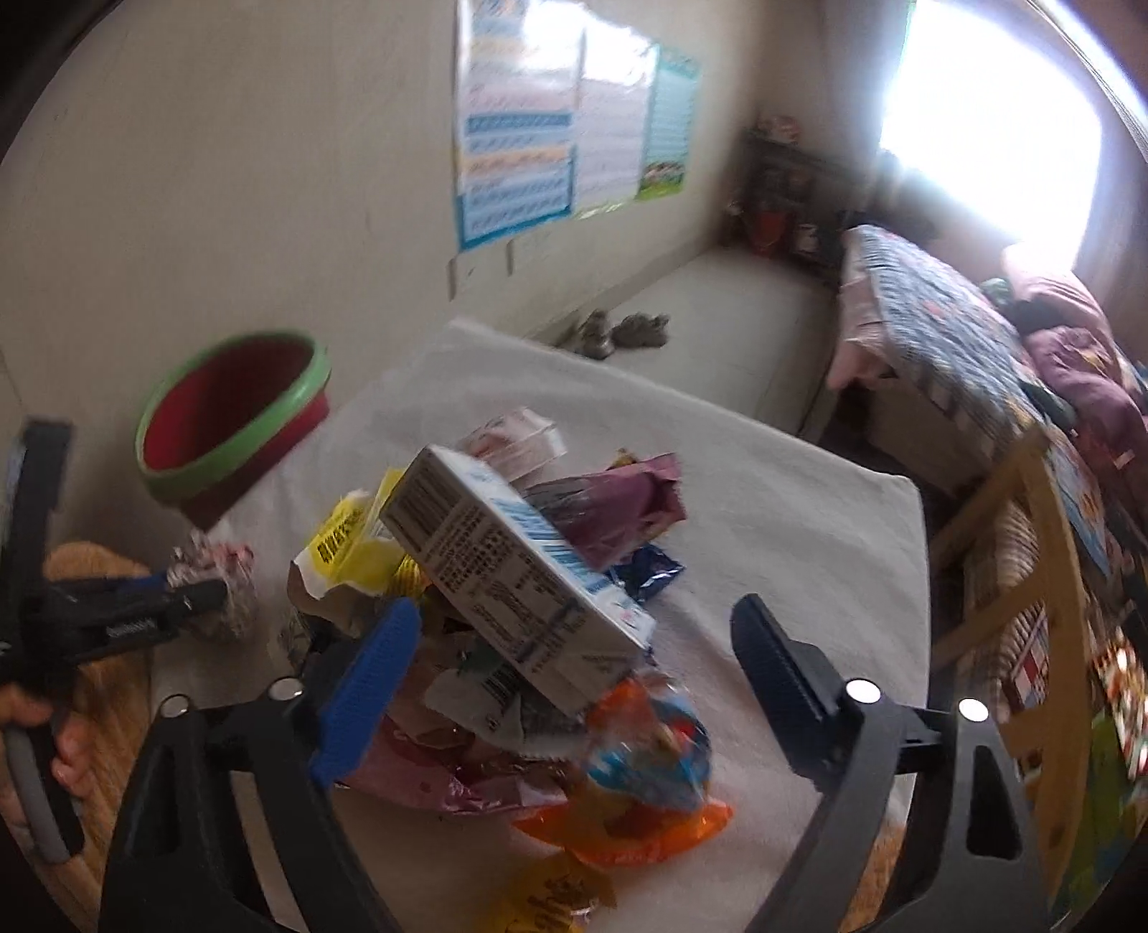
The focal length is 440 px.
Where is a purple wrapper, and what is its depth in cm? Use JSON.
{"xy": [610, 503], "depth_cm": 20.2}
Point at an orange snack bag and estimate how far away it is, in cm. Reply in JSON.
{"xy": [632, 797], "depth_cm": 11.1}
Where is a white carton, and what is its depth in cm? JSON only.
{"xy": [510, 568], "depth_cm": 14.5}
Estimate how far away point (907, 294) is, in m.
0.652
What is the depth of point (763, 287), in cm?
176.5
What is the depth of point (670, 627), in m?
0.252
